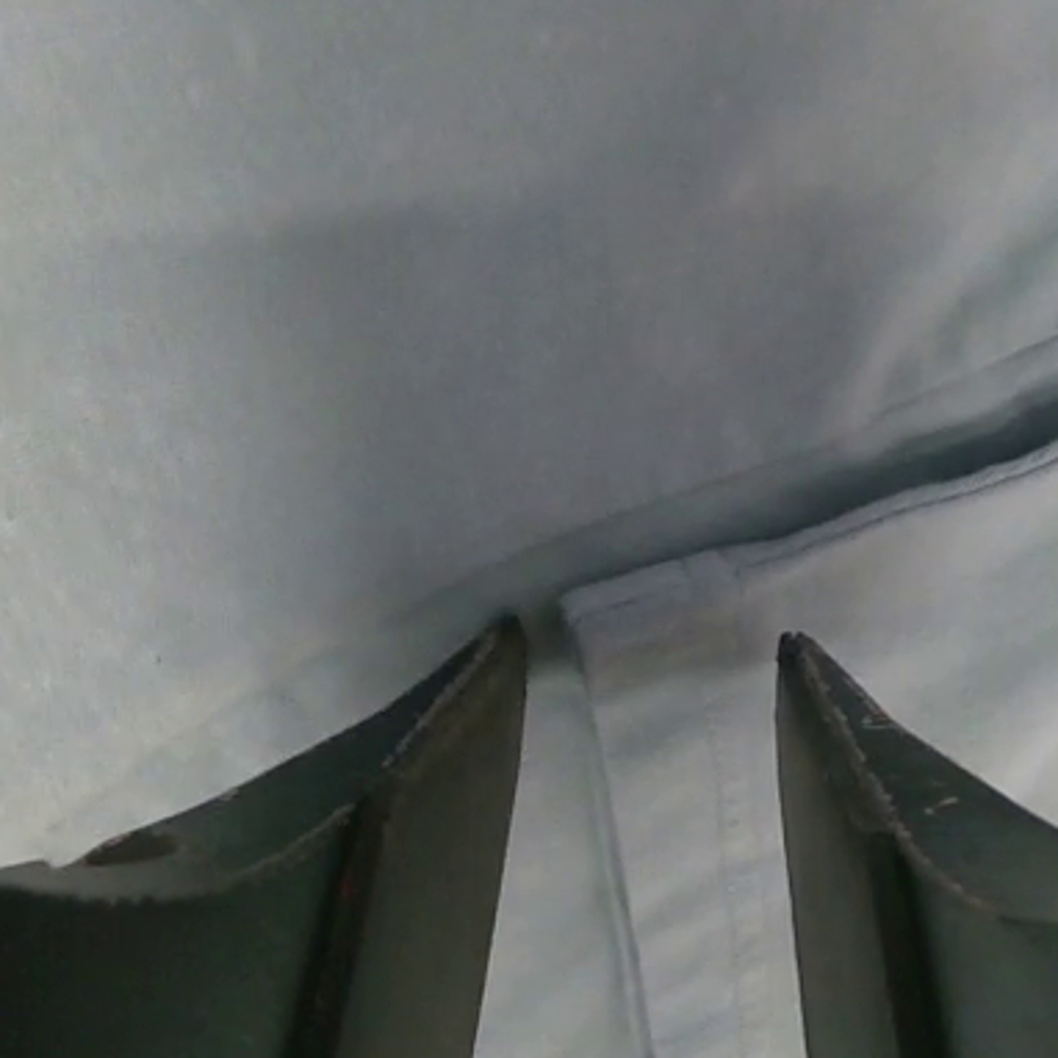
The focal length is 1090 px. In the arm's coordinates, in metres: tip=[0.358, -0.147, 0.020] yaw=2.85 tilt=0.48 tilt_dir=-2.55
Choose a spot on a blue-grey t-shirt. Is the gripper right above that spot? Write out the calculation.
Blue-grey t-shirt: pixel (696, 907)
Spot straight below the gripper: (636, 627)
Offset right in the image ≈ 0.010 m
Offset up in the image ≈ -0.066 m
Image right, in the arm's axes = (cos(yaw), sin(yaw)) = (cos(2.85), sin(2.85)) = (-0.958, 0.287)
Image up, in the arm's axes = (-sin(yaw), cos(yaw)) = (-0.287, -0.958)
Move = offset right × image right + offset up × image up = 0.010 × (-0.958, 0.287) + (-0.066) × (-0.287, -0.958) = (0.009, 0.066) m
Goal = tip + move = (0.358, -0.147) + (0.009, 0.066) = (0.367, -0.081) m
Length of the move = √(0.009² + 0.066²) = 0.067 m
Lined up (within 0.02 m)? 0.067 ≥ 0.02, so no
